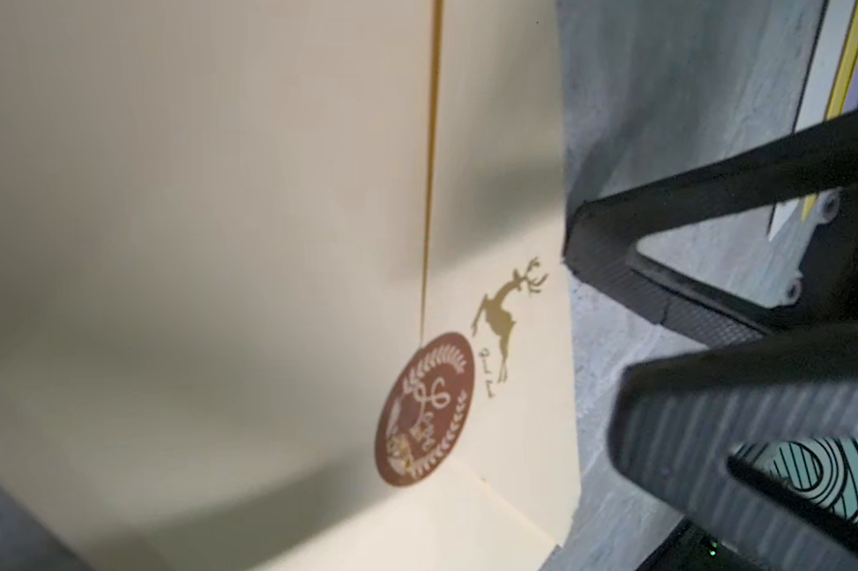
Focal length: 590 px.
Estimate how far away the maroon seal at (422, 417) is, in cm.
11.5
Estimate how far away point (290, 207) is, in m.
0.081
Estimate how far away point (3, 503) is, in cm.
6.7
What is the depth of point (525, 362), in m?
0.146
